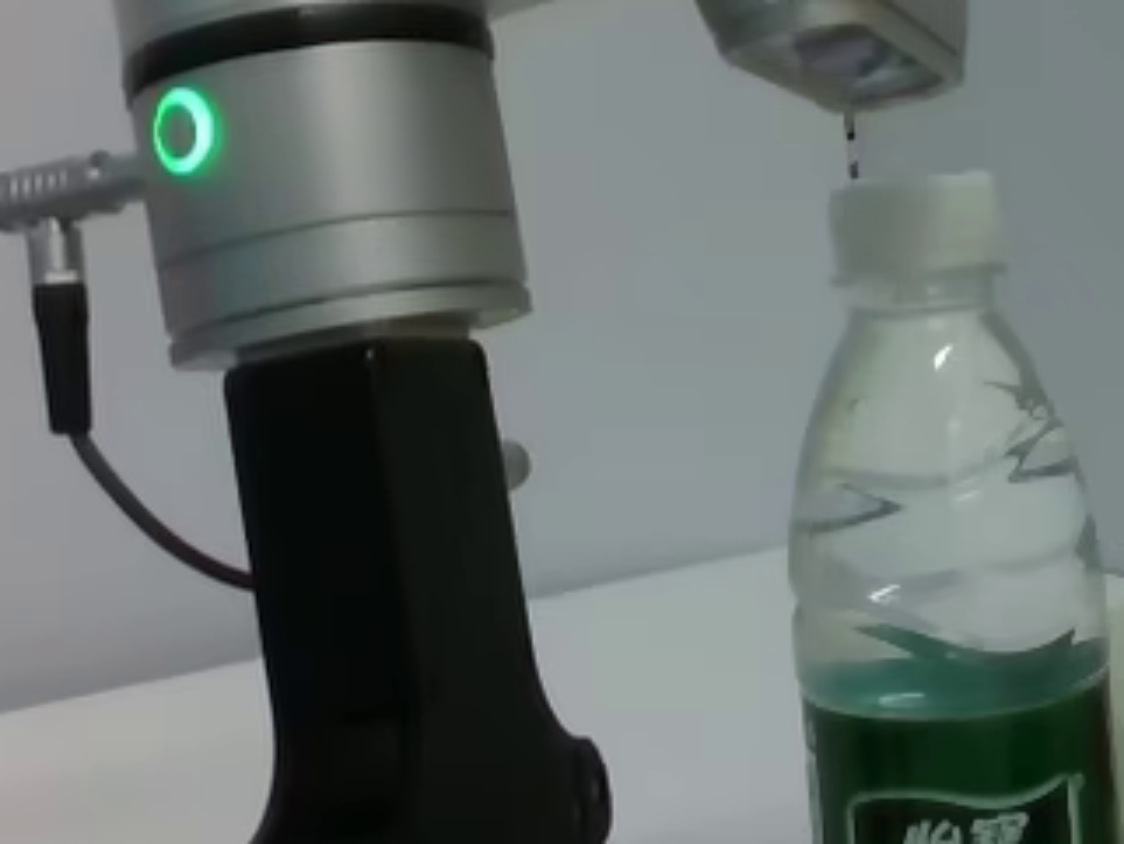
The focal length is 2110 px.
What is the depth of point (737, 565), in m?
0.927
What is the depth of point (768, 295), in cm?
95.1
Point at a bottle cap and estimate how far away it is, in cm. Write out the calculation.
Location: (898, 225)
Opposite edges: (835, 233), (995, 220)
Span in pixels = sqrt((995 - 835)^2 + (233 - 220)^2) = 161 px
Physical span ≈ 3.0 cm
Distance from the camera = focal length * physical span / span in pixels = 2110 * 3.0 / 161 = 39.3 cm
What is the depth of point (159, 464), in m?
0.826
